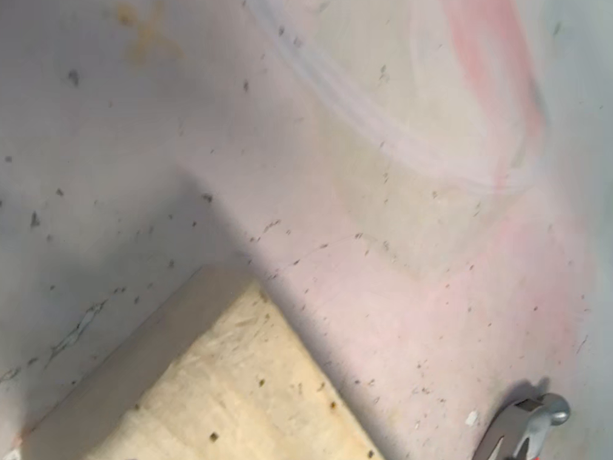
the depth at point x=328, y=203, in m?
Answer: about 0.193m
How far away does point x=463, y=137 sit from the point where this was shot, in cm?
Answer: about 25.2cm
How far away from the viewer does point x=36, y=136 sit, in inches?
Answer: about 5.0in
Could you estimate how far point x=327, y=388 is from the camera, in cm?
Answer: about 14.9cm
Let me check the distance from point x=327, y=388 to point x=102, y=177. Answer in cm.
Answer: about 10.4cm
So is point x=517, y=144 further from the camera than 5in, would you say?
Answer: yep
